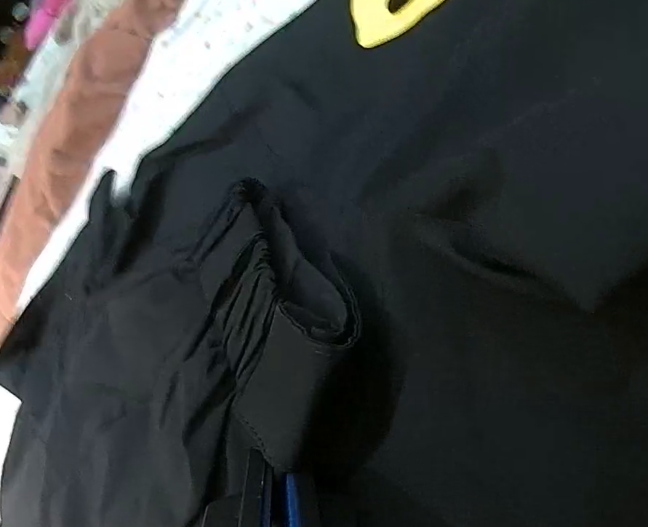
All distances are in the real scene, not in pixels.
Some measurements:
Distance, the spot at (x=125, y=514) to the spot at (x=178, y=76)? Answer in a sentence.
A straight line from the spot at (x=125, y=514) to the spot at (x=178, y=76) would be 13 in long.
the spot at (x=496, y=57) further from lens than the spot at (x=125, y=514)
No
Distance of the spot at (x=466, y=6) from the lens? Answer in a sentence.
The photo places the spot at (x=466, y=6) at a depth of 6 in.
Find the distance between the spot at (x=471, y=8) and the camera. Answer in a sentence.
Along the camera's viewing axis, the spot at (x=471, y=8) is 6 in out.
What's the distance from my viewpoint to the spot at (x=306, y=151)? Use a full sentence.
The distance between the camera and the spot at (x=306, y=151) comes out to 7 in.
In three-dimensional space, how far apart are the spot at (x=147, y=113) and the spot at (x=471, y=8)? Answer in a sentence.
The straight-line distance between the spot at (x=147, y=113) and the spot at (x=471, y=8) is 13 in.
